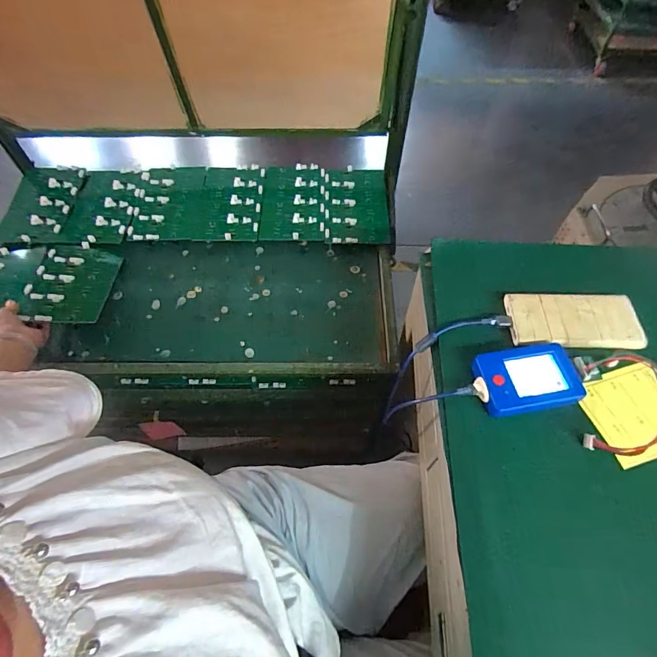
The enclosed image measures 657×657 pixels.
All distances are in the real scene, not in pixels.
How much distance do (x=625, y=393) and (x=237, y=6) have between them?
2.615 feet

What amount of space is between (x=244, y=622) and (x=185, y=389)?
0.614 metres

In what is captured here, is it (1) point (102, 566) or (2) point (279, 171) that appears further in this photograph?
(2) point (279, 171)

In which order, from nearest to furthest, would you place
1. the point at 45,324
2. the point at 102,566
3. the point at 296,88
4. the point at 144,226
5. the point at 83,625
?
1. the point at 83,625
2. the point at 102,566
3. the point at 45,324
4. the point at 296,88
5. the point at 144,226

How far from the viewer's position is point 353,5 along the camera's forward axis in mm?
648

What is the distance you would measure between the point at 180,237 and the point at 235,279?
0.165 metres

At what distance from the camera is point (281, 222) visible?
0.881 m

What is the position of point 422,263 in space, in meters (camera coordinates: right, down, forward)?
(0.135, -0.094, 0.580)

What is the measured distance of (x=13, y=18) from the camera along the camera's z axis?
69.6 centimetres

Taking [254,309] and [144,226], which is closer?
[254,309]

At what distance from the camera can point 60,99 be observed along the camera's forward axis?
2.705 feet

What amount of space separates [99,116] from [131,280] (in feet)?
1.204

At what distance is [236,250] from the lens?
2.805 ft

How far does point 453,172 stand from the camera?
2004 millimetres

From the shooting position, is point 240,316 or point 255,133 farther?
point 255,133

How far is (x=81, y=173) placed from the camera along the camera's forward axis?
3.206 feet

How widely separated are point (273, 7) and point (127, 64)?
0.321 meters

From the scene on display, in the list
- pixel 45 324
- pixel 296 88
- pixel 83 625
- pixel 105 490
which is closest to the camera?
pixel 83 625

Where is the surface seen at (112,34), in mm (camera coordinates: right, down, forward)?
(-391, -533, 733)

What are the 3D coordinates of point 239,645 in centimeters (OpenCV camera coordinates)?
(-5.4, 19.3, 24.6)

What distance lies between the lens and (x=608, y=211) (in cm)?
89.6

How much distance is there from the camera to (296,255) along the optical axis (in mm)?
858

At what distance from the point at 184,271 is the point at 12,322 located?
30.3cm
